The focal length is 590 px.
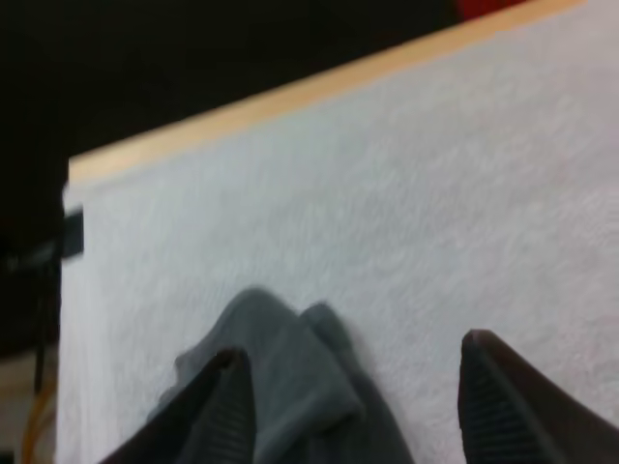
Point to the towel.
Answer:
[291,378]

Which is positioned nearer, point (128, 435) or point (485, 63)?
point (128, 435)

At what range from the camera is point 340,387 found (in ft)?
1.287

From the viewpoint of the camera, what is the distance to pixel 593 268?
0.452m

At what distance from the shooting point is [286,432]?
1.272 ft

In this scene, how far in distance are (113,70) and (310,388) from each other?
0.594 m

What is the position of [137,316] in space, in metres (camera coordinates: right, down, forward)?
(-0.163, 0.066, 0.525)

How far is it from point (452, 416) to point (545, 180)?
0.223 metres

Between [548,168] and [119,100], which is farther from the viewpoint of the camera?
[119,100]

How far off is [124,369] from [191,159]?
0.770 ft

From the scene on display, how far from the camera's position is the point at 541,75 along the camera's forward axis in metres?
0.570

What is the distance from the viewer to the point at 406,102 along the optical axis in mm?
594

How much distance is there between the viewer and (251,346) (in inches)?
17.06

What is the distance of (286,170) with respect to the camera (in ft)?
1.915

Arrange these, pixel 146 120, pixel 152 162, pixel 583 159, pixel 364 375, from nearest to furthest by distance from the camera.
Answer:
1. pixel 364 375
2. pixel 583 159
3. pixel 152 162
4. pixel 146 120

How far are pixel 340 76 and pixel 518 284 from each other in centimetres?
30.9

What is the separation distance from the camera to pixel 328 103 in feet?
2.035

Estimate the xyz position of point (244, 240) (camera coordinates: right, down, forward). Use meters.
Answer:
(-0.072, -0.002, 0.547)
